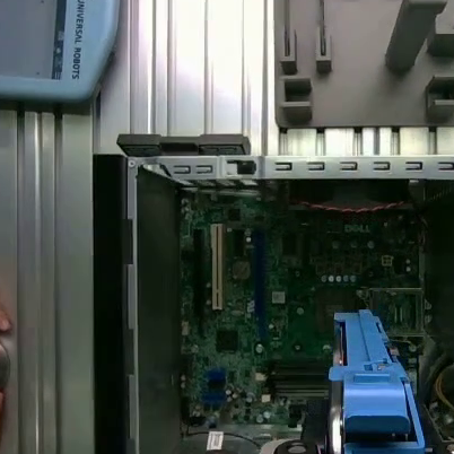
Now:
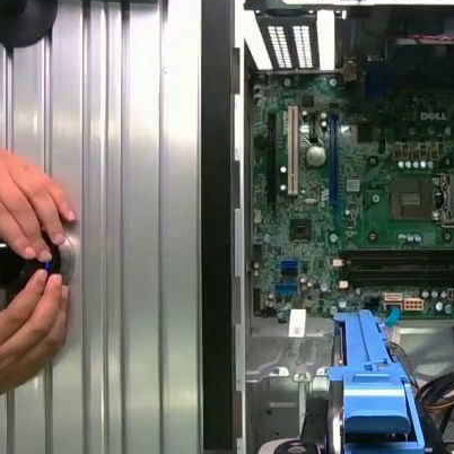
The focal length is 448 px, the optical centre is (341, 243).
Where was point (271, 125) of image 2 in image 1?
[198, 239]
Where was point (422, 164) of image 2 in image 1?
[345, 278]
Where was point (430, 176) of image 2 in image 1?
[354, 289]
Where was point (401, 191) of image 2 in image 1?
[325, 302]
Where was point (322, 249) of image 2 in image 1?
[248, 359]
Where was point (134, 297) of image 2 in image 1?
[70, 400]
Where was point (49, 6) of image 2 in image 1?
out of view
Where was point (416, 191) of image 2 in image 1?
[340, 303]
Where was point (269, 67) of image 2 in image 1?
[194, 184]
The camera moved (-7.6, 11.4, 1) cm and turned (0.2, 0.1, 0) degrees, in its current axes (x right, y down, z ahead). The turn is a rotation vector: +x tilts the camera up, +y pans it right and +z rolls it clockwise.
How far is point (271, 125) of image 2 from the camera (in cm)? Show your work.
Match in image 1: (198, 239)
Lens distortion: small
Without the rotation = (198, 239) rotated by (-0.2, -0.1, 0) degrees = (197, 241)
Disparity in y = 241 − 125 = 116 px
Pixels from centre = 241 − 243 = -2 px
Depth = (focal length × move down − pixels from centre × move ahead) ÷ disparity = (448 × 11.4 − (-2) × 1) ÷ 116 = (5107.2 − (-2)) ÷ 116 = 5109.2 ÷ 116 = 44.0 cm
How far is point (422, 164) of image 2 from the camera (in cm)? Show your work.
Match in image 1: (345, 278)
Lens distortion: small
Without the rotation = (345, 278) rotated by (-0.2, -0.1, 0) degrees = (344, 280)
Disparity in y = 280 − 164 = 116 px
Pixels from centre = 280 − 243 = 37 px
Depth = (focal length × move down − pixels from centre × move ahead) ÷ disparity = (448 × 11.4 − 37 × 1) ÷ 116 = (5107.2 − 37) ÷ 116 = 5070.2 ÷ 116 = 43.7 cm
